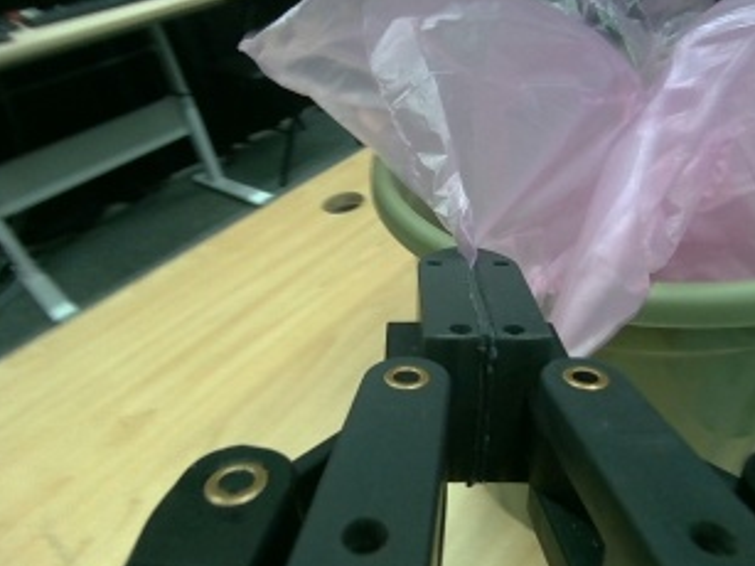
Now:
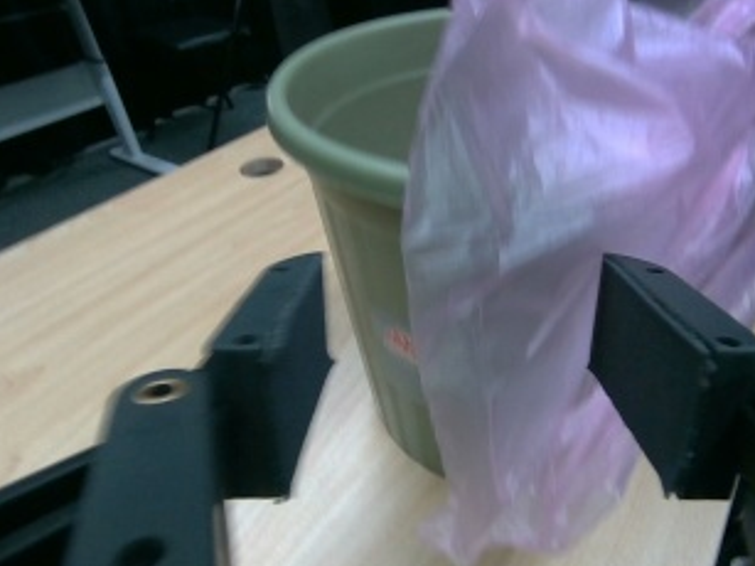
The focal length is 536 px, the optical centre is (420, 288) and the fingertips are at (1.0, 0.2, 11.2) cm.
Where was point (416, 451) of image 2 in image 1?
[517, 511]
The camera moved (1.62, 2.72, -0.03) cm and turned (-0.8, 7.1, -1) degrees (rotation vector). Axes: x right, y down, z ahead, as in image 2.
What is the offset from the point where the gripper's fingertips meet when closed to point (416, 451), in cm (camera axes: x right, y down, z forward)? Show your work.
Match in image 1: (517, 511)
Lens distortion: small
With the camera's turn undone = (517, 511) rotated by (0.8, -7.1, 1) degrees = (445, 500)
Disparity in y = 500 − 451 = 49 px
Pixels from centre = 500 − 288 = 212 px
Depth = (focal length × move down − pixels from centre × move ahead) / disparity = (536 × 2.72 − 212 × (-0.03)) / 49 = (1457.92 − (-6.36)) / 49 = 1464.28 / 49 = 29.9 cm
Right of the camera = (x − centre x) × depth / focal length = (416 − 420) × 29.9 / 536 = -0.2 cm
Down from the camera = (y − centre y) × depth / focal length = (451 − 288) × 29.9 / 536 = 9.1 cm
From the fingertips = (right, down, depth) − fingertips = (-0.2, 9.1, 29.9) − (1.0, 0.2, 11.2) = (-1.2, 8.9, 18.7) cm
Between the fingers? no
